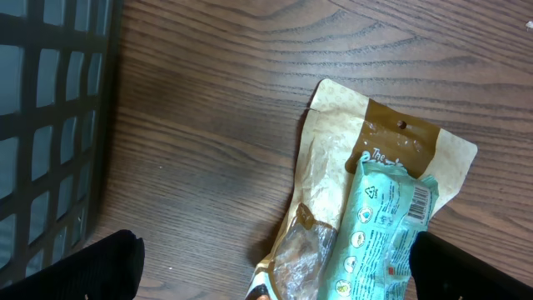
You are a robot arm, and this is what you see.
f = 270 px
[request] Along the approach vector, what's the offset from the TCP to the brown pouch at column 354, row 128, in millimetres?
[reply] 128mm
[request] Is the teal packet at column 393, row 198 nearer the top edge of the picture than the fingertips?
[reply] yes
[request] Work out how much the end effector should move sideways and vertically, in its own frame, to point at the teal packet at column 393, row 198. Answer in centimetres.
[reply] 9.6cm right; 5.0cm down
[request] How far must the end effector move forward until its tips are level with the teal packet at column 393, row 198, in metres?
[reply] 0.097m
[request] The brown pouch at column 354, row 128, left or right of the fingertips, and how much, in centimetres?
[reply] 6.8cm right
